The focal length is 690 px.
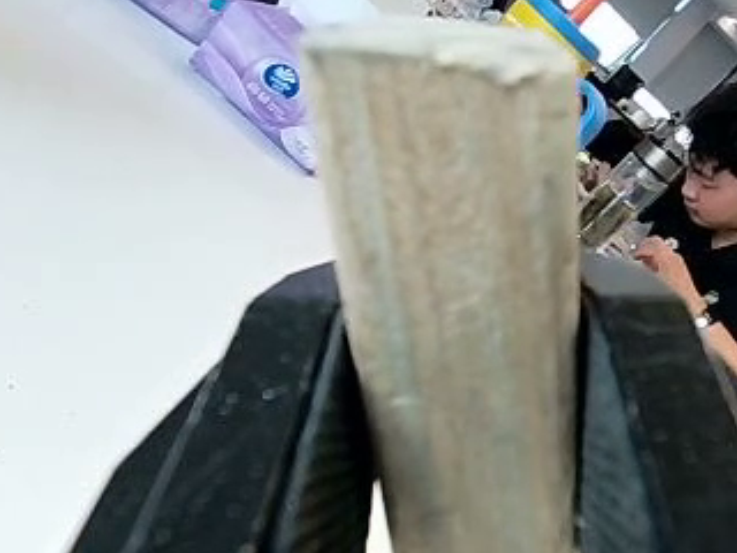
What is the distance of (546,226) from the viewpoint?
6.4 centimetres

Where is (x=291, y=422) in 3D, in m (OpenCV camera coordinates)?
(-0.006, 0.012, 0.063)

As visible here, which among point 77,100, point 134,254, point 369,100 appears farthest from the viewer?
point 77,100

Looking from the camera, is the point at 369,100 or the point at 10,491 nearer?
the point at 369,100

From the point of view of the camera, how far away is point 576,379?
7.1cm

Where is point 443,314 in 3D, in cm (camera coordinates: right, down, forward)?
(0.7, 0.4, 6.8)

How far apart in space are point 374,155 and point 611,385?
3.0cm

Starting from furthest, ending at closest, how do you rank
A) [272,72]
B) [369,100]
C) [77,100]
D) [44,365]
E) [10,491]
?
[272,72]
[77,100]
[44,365]
[10,491]
[369,100]

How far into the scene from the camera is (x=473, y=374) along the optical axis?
0.070 metres

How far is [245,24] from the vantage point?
487 mm

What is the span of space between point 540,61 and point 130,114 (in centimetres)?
37.9

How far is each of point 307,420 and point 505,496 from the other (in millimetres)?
26

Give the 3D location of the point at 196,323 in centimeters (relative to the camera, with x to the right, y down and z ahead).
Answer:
(-7.2, 1.9, 31.1)

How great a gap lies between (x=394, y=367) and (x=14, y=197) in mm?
266

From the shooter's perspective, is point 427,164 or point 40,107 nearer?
point 427,164

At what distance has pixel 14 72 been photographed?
0.357m

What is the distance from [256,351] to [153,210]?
0.970ft

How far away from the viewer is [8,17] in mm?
392

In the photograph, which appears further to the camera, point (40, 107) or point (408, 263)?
point (40, 107)

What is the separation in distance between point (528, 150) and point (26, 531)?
194mm

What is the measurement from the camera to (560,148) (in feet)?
0.202

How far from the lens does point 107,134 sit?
0.371 meters

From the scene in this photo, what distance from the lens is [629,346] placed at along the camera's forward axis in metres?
0.064
